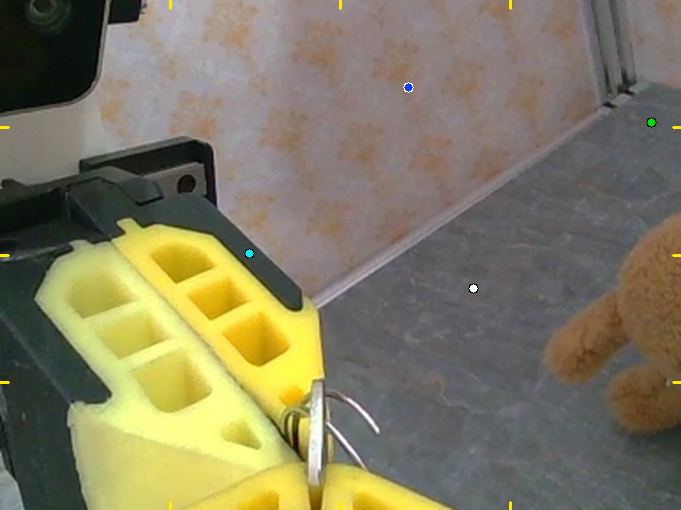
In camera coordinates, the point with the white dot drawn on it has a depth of twenty-six inches.
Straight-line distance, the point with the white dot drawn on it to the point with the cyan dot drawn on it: twenty-one inches.
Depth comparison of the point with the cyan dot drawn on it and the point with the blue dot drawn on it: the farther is the point with the blue dot drawn on it.
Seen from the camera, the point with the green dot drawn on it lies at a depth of thirty inches.
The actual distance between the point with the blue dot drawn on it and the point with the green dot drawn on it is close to ten inches.
